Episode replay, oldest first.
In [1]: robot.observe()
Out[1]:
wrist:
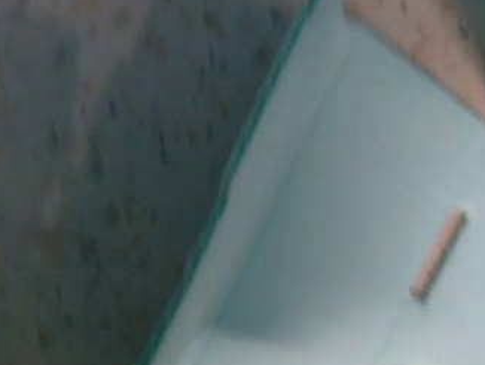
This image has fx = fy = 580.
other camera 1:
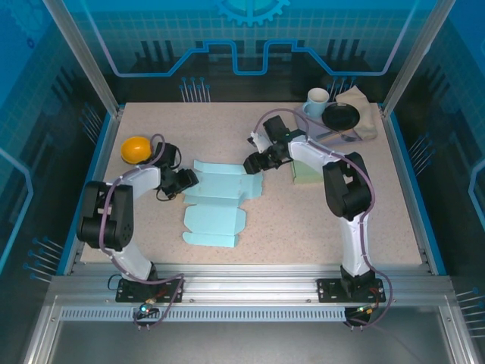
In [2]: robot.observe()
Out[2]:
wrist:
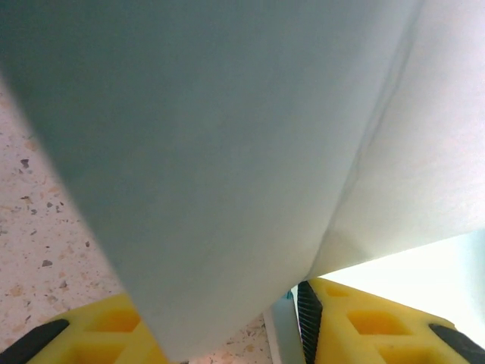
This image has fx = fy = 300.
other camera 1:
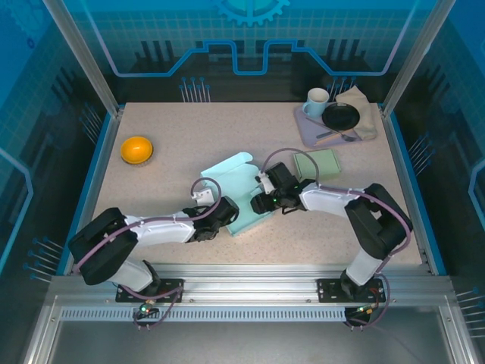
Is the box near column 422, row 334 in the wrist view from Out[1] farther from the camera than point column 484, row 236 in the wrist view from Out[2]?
No

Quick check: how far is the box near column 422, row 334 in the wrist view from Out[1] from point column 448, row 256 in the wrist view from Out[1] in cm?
2

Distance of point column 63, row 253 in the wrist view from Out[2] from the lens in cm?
10

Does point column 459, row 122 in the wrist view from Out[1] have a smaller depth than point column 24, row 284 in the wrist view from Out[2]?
No

